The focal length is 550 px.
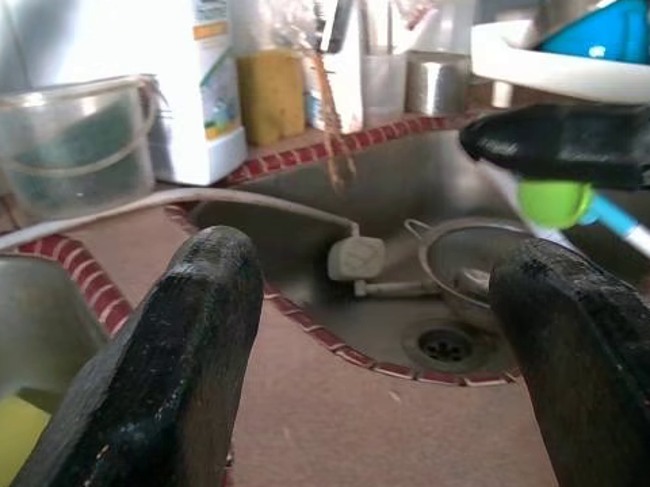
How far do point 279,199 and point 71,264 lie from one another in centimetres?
19.8

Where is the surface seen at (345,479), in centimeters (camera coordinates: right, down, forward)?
(0.8, 8.8, 20.7)

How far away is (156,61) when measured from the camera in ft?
1.380

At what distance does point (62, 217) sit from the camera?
394 mm

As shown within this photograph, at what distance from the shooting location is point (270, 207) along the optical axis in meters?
0.506

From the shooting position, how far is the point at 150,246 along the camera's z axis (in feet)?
1.232

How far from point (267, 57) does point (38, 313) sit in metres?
0.306

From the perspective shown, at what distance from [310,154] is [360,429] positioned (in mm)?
365

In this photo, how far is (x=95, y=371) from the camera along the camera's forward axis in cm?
6.4

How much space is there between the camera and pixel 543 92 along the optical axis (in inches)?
24.62

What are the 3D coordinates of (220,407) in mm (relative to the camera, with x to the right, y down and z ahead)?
(-14, 22, 76)

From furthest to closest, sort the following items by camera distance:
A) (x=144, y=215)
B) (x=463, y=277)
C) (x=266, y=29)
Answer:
(x=463, y=277) > (x=266, y=29) > (x=144, y=215)

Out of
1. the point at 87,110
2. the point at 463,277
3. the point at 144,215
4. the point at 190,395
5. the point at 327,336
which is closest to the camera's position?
the point at 190,395

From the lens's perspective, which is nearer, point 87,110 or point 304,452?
point 304,452

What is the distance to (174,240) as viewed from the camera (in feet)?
1.260

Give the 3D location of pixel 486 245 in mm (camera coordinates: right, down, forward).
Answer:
(181, 2, 605)

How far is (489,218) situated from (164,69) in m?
0.420

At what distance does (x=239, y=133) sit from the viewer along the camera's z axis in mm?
485

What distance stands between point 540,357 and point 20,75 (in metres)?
0.478

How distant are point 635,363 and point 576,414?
1.4 cm

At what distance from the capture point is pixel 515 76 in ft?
2.002

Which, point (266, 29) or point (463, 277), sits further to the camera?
point (463, 277)

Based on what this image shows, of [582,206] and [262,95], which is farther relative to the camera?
[262,95]
